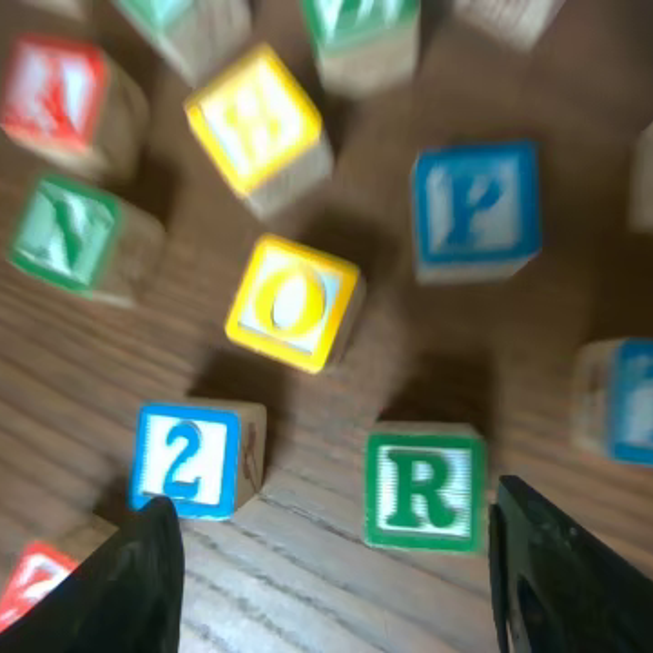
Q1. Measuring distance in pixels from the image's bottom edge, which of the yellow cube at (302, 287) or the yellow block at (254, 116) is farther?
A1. the yellow block

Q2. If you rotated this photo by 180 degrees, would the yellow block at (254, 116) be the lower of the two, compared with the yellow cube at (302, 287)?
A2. yes

